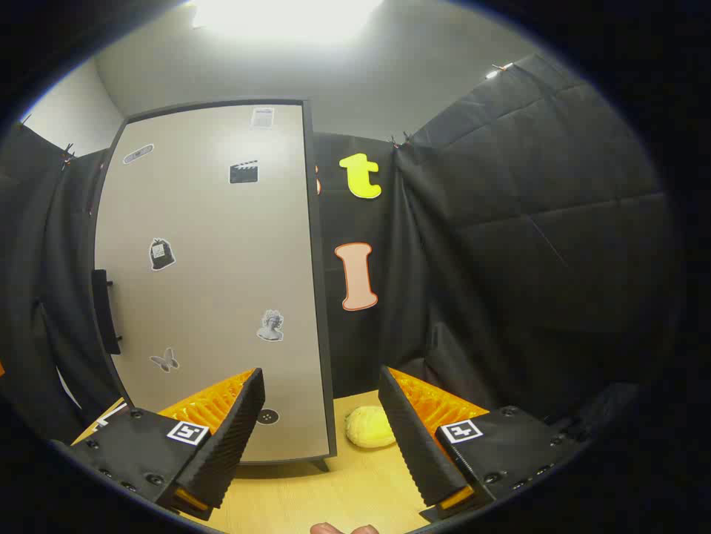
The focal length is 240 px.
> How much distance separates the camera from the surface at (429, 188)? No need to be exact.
82 cm
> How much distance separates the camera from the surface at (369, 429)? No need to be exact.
59 cm
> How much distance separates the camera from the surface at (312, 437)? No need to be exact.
35 cm
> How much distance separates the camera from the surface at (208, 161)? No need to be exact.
30 cm
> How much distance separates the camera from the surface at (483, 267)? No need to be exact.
65 cm
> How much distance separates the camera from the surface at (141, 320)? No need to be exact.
25 cm
